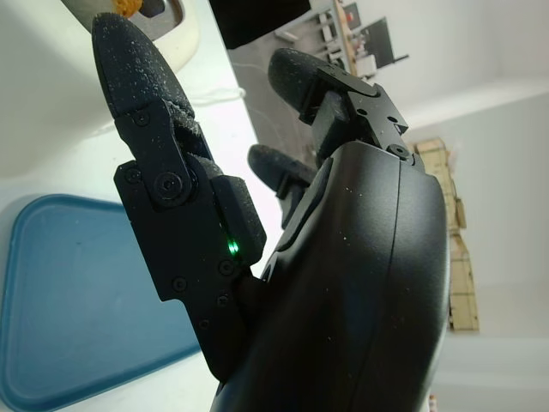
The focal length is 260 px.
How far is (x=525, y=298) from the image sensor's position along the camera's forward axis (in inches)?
105.55

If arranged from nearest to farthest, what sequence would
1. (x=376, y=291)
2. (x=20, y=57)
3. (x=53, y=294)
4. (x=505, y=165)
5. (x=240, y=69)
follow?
(x=376, y=291), (x=20, y=57), (x=53, y=294), (x=240, y=69), (x=505, y=165)

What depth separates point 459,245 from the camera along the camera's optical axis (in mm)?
2843

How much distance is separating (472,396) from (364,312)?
4510 mm

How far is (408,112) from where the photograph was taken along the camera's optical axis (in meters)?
3.03

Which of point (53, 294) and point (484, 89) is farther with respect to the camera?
point (484, 89)

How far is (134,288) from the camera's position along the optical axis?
257 mm

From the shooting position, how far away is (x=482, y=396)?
9.699 feet

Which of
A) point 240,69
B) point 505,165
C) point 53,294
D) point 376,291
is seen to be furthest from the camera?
point 505,165

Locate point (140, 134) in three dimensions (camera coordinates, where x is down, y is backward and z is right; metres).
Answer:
(-0.019, -0.074, -0.036)

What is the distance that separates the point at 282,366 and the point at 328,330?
0.01 m

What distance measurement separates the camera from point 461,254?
9.209ft

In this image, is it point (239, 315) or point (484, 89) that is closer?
point (239, 315)

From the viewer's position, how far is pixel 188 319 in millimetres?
309

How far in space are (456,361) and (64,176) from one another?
13.945ft

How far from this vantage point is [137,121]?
7.4 centimetres

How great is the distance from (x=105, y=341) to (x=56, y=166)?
0.515 ft

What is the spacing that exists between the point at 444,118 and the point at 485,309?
2.19 meters

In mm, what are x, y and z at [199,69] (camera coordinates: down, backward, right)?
(-221, -432, -110)

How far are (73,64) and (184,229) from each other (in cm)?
9.1

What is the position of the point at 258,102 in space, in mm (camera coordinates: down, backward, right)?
(-875, -2281, -58)

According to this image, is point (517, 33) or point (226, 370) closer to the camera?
point (226, 370)

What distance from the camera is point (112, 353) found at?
0.23 m
